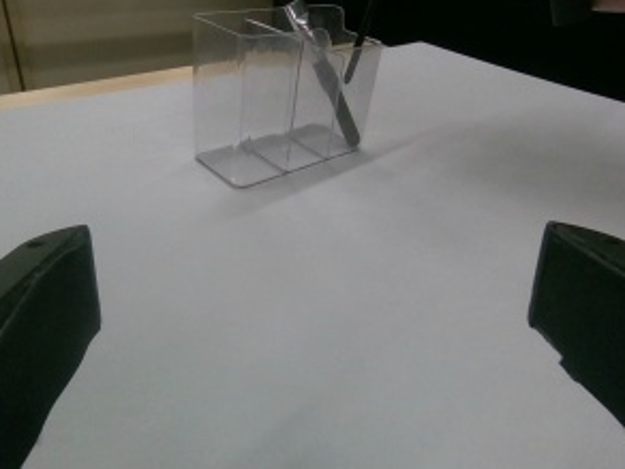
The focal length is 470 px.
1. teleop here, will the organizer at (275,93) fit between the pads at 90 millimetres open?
No.
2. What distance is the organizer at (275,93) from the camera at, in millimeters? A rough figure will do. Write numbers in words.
Two hundred eighty-seven millimetres.
